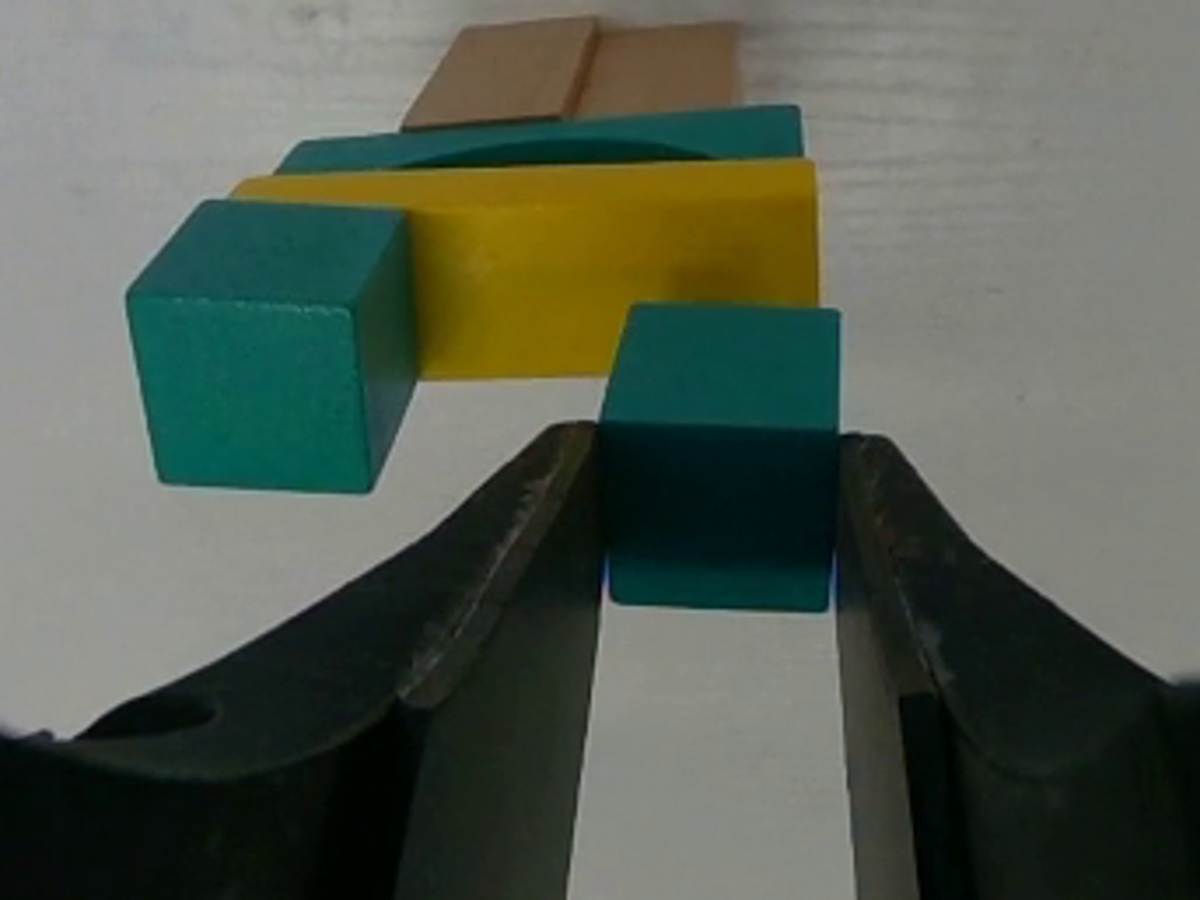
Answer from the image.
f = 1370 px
the teal cube grasp width (cm) = 3
est. distance the teal cube at pixel [271, 344] to the yellow bar at pixel [596, 274] (cm) = 4
